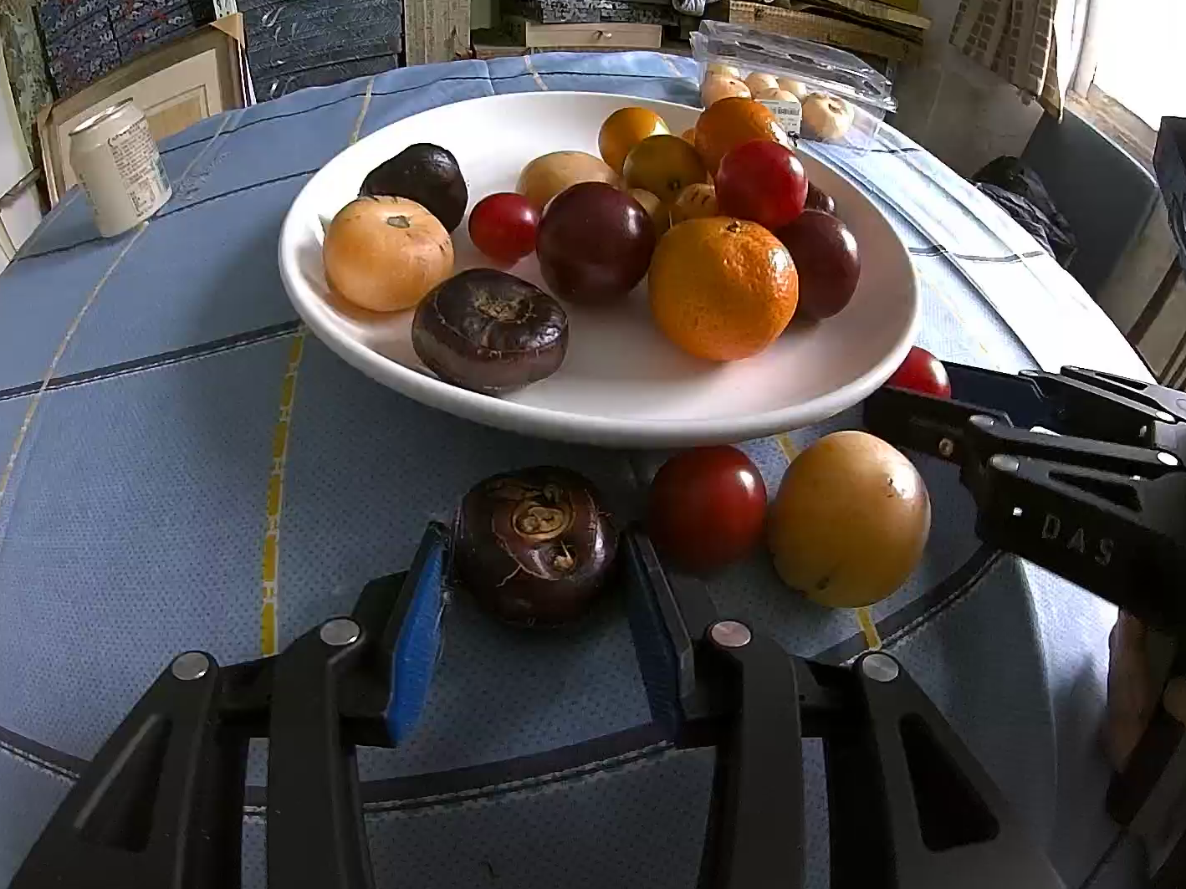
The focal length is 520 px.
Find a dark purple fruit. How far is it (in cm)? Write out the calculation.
Pixel: (490, 332)
Edges: (414, 314), (566, 348)
Span in the image = √((566 − 414)² + (348 − 314)²) = 156 px
True span ≈ 4.3 cm
Depth = focal length × true span ÷ span in the image = 520 × 4.3 ÷ 156 = 14.3 cm
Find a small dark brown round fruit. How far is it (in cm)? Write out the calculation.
Pixel: (536, 547)
Edges: (453, 546), (616, 546)
Span in the image = 616 − 453 = 163 px
True span ≈ 3.6 cm
Depth = focal length × true span ÷ span in the image = 520 × 3.6 ÷ 163 = 11.5 cm
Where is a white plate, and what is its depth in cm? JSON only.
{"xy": [625, 389], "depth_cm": 15.3}
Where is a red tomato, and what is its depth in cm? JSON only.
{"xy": [708, 498], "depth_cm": 11.2}
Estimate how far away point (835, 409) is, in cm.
11.3
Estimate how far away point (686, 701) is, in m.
0.066
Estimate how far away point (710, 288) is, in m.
0.136
